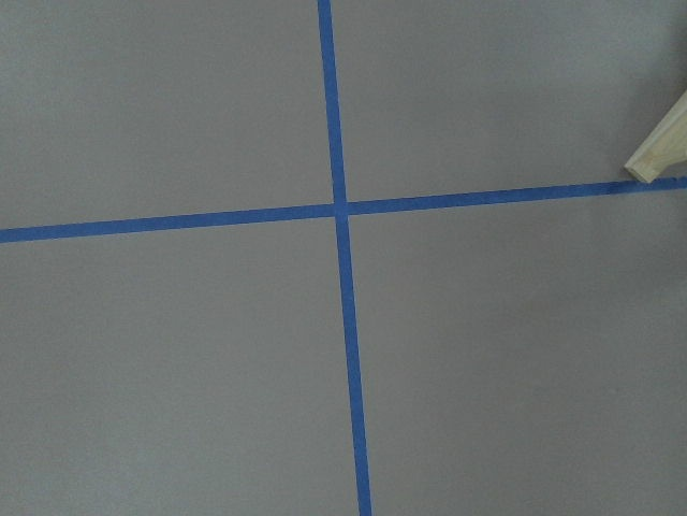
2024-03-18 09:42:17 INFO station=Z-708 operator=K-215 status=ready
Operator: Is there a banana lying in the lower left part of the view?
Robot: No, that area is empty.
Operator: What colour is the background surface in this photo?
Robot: The surface is grey.
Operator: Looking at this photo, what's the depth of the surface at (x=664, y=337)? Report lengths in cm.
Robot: 39.6
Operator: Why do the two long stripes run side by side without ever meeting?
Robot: They actually cross each other.
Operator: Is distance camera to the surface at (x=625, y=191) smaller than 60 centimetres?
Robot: yes
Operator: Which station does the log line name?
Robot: The log line names station Z-708.
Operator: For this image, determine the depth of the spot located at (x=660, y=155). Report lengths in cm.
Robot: 37.3
